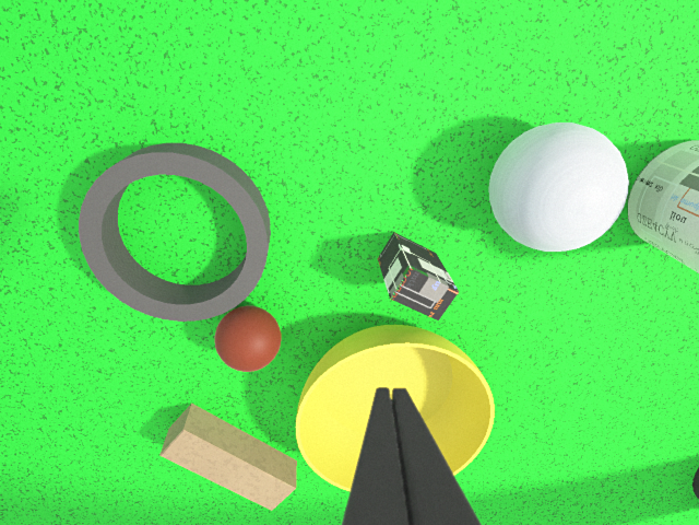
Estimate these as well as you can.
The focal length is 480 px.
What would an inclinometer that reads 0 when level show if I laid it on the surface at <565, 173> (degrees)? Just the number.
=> 36
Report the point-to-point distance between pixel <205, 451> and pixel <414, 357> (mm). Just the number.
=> 154
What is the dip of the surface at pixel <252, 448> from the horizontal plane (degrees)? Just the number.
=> 90
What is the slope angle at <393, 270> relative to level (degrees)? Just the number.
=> 90
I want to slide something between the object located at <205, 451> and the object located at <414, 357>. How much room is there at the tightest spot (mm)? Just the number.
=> 35
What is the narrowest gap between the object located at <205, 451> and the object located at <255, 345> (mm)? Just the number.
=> 60
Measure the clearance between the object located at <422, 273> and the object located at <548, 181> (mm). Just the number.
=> 38
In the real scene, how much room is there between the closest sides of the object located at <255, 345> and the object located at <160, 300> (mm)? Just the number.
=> 4
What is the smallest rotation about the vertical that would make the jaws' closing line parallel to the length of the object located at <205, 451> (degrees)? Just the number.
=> 40
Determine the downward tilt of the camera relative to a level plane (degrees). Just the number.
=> 64
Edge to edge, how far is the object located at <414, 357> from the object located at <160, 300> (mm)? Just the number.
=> 61
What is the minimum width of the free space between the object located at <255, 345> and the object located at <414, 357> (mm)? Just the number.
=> 25
